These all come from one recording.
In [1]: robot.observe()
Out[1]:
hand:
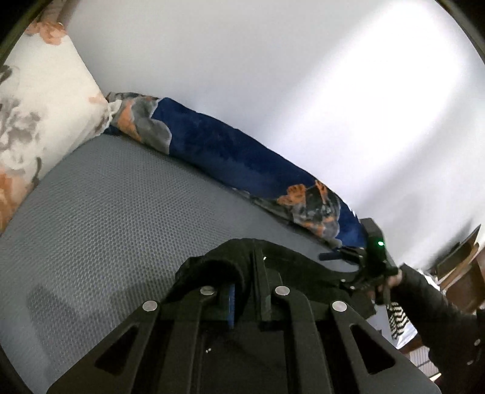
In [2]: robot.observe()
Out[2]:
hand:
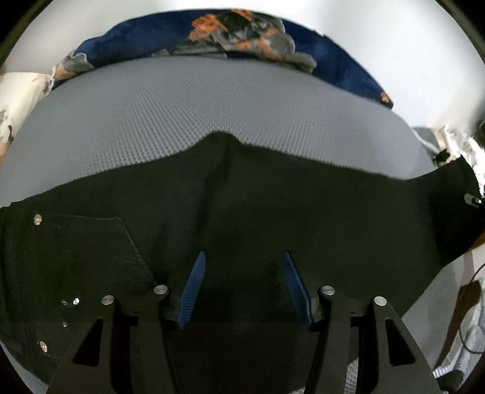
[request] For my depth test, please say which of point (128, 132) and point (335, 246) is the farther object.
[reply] Point (128, 132)
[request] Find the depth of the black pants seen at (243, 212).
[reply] 14.8 cm
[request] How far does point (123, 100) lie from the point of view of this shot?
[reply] 20.1 cm
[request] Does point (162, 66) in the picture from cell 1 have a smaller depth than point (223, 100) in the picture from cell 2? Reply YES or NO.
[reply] NO
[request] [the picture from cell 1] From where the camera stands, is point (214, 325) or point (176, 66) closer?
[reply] Point (214, 325)
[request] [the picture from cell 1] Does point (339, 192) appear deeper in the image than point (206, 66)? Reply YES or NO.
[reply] YES
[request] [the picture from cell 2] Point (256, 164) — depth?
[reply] 17.0 cm
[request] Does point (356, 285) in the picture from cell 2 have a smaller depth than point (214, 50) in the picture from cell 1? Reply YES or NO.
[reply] YES
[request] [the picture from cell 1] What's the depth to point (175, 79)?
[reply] 32.4 cm
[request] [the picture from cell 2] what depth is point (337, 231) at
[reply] 15.6 cm
